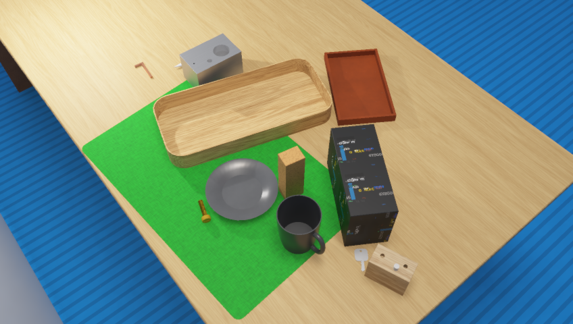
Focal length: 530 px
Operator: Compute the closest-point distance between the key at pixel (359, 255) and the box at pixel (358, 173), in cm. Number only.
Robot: 0.9
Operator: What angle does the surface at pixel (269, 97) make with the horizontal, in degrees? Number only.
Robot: 0
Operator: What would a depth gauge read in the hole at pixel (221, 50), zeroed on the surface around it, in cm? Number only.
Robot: 2.0
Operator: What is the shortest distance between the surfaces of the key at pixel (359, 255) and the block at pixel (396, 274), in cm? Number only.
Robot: 0.4
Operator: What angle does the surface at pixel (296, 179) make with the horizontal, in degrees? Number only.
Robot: 90
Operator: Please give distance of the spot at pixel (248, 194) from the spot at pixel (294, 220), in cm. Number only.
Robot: 11.8
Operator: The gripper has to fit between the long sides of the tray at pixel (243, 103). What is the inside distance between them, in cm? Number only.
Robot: 17.9
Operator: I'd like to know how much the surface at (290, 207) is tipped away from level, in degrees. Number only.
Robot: 87
